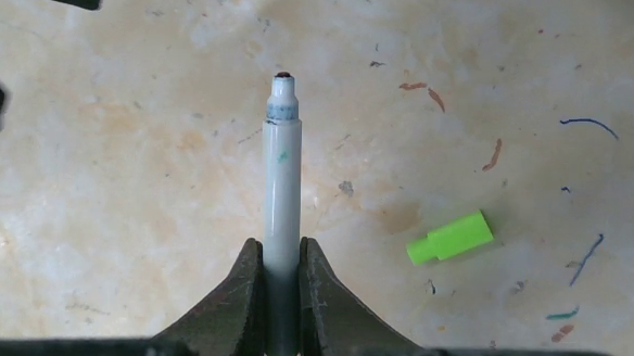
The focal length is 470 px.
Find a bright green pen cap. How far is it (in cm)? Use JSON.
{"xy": [451, 237], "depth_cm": 19.5}
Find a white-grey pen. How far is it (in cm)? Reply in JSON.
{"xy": [281, 176], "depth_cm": 11.1}
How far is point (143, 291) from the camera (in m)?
0.26
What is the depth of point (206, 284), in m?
0.25
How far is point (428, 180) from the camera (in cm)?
20.8
